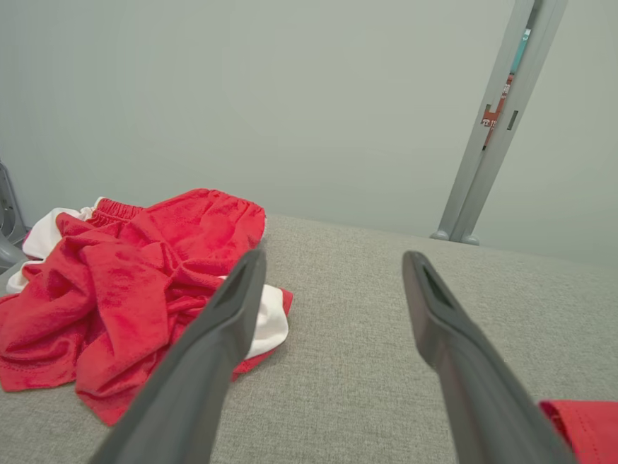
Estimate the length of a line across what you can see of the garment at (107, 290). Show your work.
Actual span: about 19.0 cm
Edge pixels: (30, 388), (185, 193)
Span in the image = sqrt((185 - 30)^2 + (388 - 193)^2) = 249 px
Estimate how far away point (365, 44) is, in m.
0.575
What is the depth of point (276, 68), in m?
0.604
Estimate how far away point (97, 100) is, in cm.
65.5
